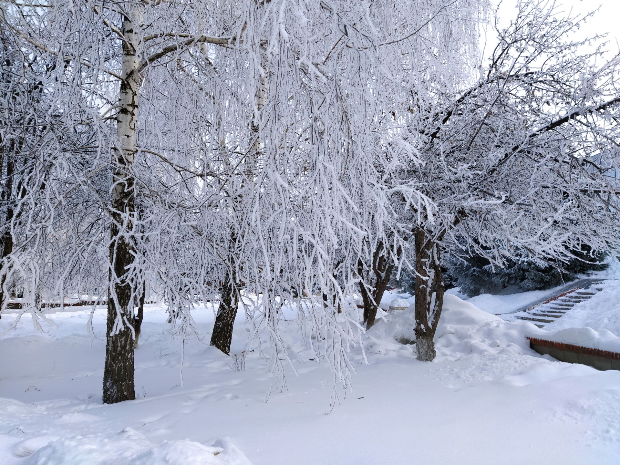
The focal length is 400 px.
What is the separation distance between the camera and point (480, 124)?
5559mm

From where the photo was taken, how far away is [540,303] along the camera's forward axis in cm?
1401

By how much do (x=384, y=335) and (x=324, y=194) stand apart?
251 inches

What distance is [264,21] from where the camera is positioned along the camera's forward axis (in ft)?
6.63

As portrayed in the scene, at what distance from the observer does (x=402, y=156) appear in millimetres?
4375

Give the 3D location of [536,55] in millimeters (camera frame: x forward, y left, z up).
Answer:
(5676, -3189, 2490)

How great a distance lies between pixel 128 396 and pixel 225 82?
3633mm

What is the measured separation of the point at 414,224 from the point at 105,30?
4.82 meters

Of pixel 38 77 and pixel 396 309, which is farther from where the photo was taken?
pixel 396 309

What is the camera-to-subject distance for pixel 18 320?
303cm

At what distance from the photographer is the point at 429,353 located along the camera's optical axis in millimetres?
6387

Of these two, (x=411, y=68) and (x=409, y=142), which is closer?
(x=411, y=68)

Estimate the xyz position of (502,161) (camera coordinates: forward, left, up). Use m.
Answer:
(5.59, -2.67, 0.99)

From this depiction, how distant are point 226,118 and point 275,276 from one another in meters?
3.14

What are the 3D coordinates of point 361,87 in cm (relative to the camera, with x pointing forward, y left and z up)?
(274, -35, 99)

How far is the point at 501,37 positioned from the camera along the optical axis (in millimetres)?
5637

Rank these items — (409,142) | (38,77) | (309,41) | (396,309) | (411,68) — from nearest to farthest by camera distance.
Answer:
(309,41), (38,77), (411,68), (409,142), (396,309)

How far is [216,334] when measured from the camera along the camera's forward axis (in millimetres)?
7820

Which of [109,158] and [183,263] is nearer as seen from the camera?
[109,158]

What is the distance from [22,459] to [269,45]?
2.61 metres

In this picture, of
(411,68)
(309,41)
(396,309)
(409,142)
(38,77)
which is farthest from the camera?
(396,309)

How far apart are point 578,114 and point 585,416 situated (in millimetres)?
3736

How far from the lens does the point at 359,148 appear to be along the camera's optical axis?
2.83 meters
